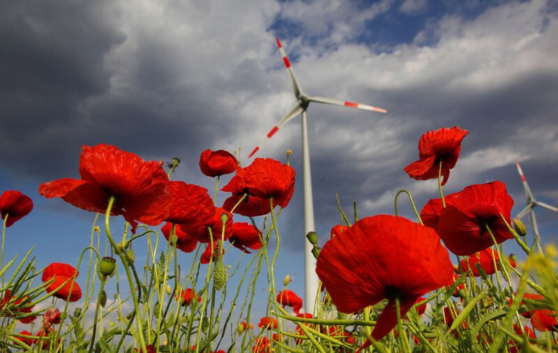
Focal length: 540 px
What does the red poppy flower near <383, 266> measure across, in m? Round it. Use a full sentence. The red poppy flower near <383, 266> has a width of 0.07 m.
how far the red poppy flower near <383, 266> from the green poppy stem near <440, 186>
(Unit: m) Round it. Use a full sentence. A string stretched from the red poppy flower near <383, 266> to the green poppy stem near <440, 186> would measure 0.26 m.
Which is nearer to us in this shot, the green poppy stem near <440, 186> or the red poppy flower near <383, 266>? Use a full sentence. Checking the green poppy stem near <440, 186> against the red poppy flower near <383, 266>, the one with less depth is the red poppy flower.
